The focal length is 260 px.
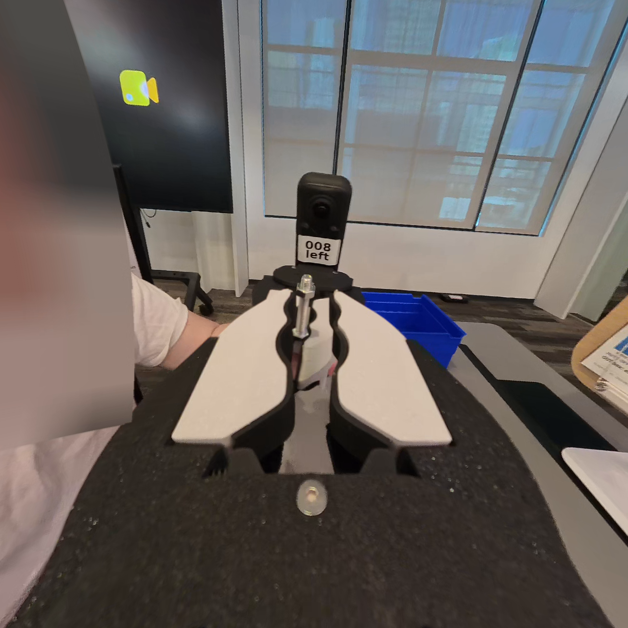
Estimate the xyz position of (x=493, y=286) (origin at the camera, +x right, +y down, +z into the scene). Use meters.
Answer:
(2.096, -0.324, 3.084)

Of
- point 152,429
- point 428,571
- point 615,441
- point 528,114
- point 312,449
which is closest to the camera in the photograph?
point 428,571

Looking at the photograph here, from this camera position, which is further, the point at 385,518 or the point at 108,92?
the point at 108,92

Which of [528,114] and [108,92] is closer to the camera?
[108,92]

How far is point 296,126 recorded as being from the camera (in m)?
2.537

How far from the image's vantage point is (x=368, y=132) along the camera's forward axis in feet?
8.379

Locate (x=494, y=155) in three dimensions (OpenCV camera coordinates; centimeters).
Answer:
(178.1, -156.4, 260.6)

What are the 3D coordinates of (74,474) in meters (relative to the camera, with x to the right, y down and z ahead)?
(-0.258, 0.173, 0.284)

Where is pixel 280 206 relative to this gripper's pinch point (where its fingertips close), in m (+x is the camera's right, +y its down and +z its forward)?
(-0.363, -1.142, 2.689)

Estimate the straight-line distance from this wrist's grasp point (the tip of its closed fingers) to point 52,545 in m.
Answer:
0.356

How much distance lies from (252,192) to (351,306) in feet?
9.657

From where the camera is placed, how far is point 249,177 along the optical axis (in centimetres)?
264.2

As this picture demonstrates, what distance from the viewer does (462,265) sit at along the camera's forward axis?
2.989 metres

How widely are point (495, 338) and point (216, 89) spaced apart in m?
1.646

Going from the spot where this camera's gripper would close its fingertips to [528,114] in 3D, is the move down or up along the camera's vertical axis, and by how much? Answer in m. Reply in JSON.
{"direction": "up", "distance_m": 1.847}

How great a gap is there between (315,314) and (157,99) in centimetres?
173.6

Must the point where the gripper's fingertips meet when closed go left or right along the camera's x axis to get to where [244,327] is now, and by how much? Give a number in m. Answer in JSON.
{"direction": "left", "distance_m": 0.025}

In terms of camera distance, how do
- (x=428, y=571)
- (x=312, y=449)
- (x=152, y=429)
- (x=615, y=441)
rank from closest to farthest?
1. (x=428, y=571)
2. (x=152, y=429)
3. (x=312, y=449)
4. (x=615, y=441)

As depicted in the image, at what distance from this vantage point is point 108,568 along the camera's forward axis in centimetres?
4.0

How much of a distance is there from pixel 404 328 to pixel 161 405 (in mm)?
730

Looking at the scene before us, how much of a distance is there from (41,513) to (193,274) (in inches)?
68.34

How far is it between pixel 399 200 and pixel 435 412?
10.266 feet

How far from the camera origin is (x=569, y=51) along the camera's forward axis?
88.41 inches

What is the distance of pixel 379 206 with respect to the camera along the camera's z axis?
2.837 meters

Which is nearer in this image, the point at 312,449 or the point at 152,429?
the point at 152,429

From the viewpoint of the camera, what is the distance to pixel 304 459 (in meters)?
0.373

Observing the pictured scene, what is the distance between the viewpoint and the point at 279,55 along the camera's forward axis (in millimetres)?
2315
